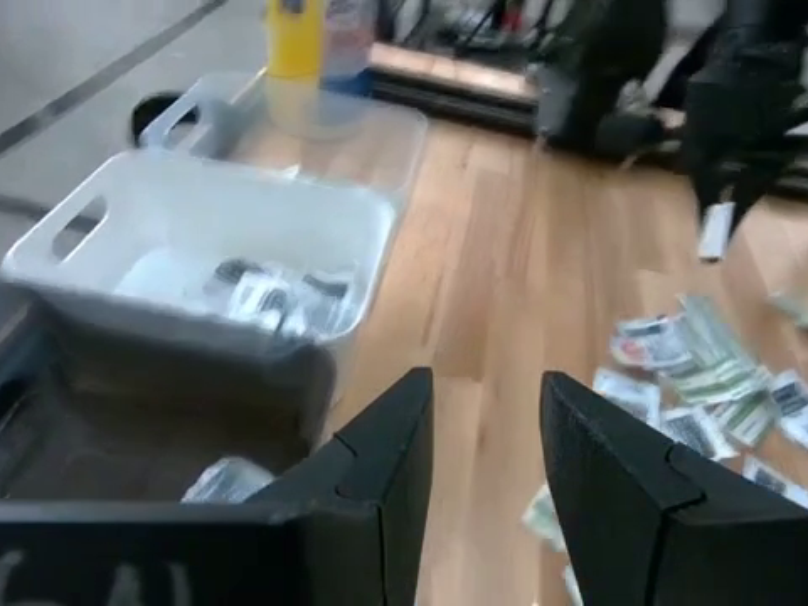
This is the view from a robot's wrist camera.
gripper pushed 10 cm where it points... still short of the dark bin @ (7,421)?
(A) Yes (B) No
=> (A) Yes
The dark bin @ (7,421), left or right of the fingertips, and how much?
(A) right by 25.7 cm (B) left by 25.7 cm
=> (B) left by 25.7 cm
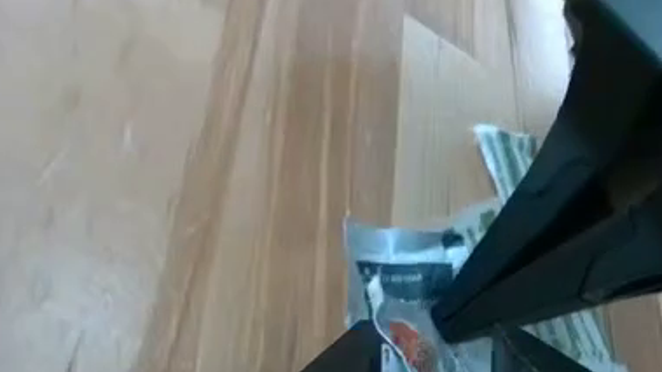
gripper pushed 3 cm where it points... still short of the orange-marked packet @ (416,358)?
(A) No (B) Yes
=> (A) No
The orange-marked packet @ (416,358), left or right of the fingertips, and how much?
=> left by 0.5 cm
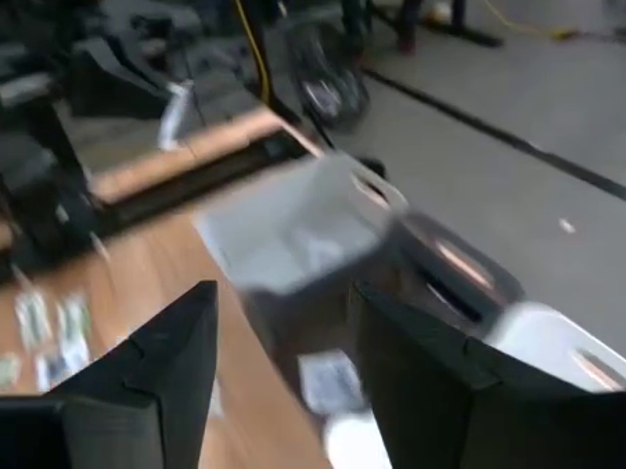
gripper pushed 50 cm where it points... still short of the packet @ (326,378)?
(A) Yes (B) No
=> (B) No
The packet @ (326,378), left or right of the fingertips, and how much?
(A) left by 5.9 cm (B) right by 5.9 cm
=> (B) right by 5.9 cm
